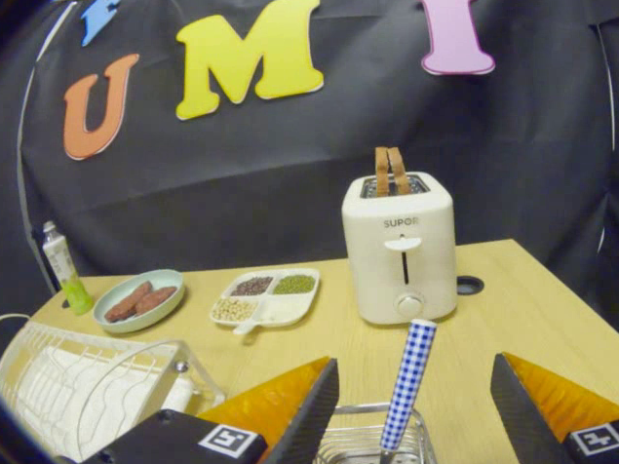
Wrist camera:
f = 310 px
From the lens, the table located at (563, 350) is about 8.7 inches away.
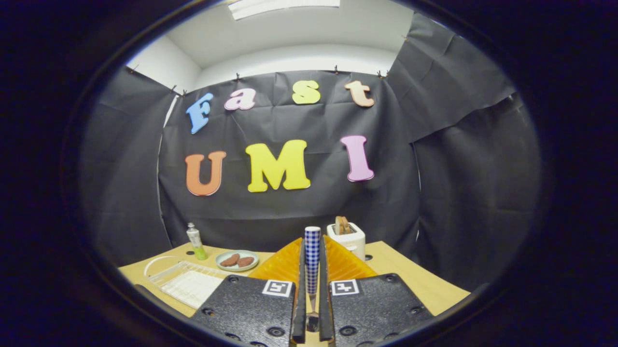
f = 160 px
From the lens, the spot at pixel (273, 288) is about 2.0 inches away.
